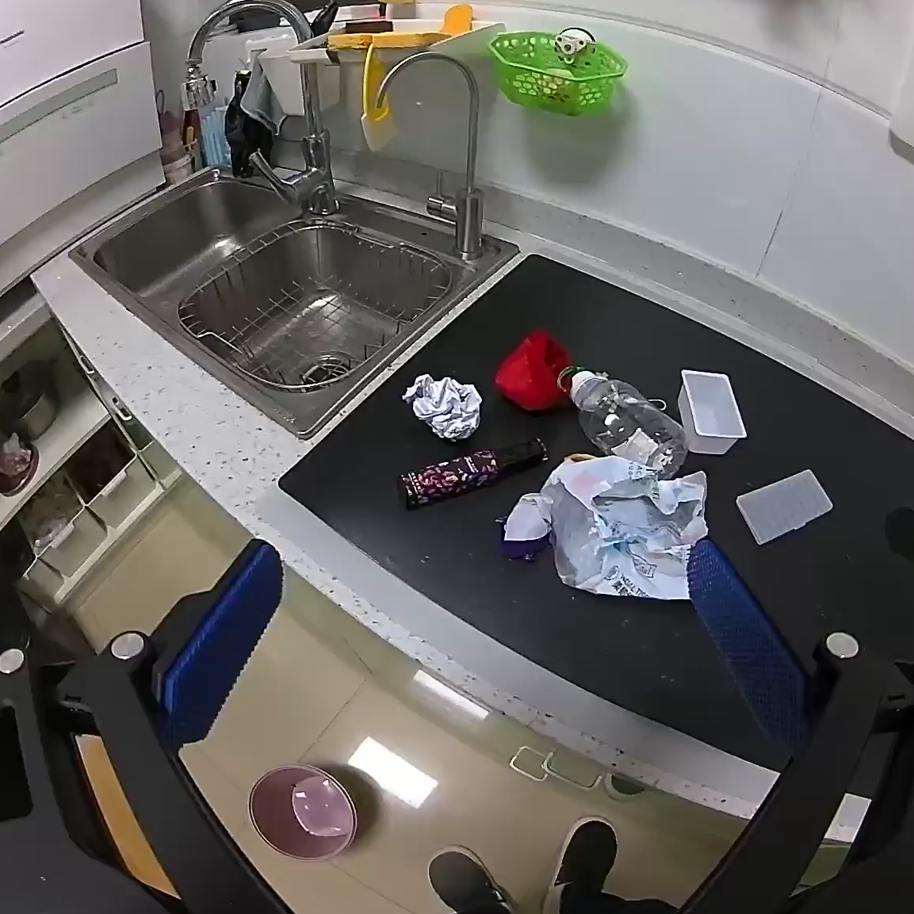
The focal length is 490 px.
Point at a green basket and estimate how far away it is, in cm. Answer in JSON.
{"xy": [557, 72], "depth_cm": 41.7}
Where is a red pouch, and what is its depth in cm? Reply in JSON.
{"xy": [533, 369], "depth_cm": 41.8}
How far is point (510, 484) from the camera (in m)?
0.394
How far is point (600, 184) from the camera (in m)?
0.576
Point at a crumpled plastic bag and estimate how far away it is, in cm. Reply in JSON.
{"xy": [621, 532], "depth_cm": 32.2}
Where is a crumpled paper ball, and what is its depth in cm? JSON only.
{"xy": [446, 405], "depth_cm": 39.9}
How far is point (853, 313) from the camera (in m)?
0.472
